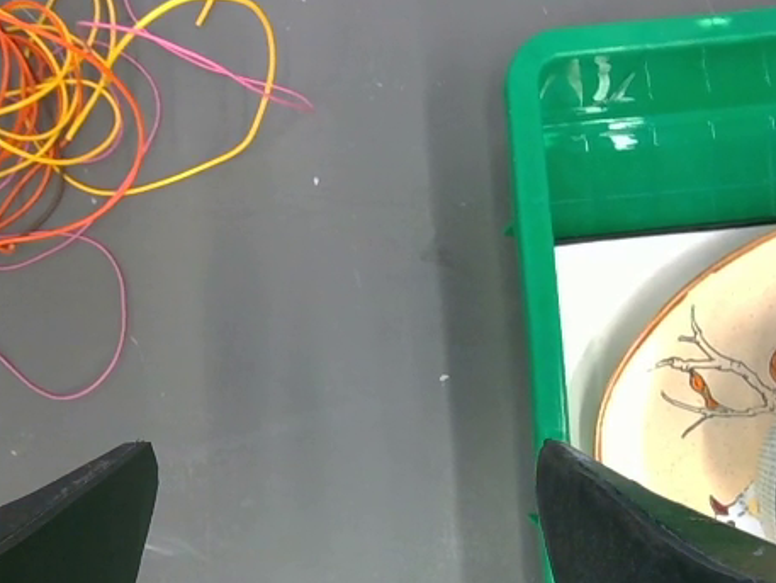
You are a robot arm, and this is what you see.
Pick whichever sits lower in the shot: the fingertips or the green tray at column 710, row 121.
the fingertips
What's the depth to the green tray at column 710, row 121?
288 mm
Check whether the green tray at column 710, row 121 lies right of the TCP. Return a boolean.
true
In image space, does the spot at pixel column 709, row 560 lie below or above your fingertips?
below
